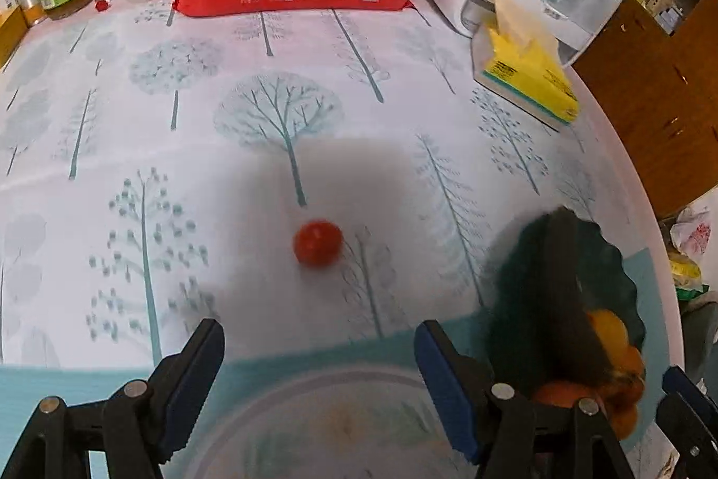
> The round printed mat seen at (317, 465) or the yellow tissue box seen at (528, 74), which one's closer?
The round printed mat.
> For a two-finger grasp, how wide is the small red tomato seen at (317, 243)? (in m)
0.03 m.
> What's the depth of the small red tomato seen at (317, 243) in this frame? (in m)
0.17 m.
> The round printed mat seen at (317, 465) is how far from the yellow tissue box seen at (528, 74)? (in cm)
40 cm.
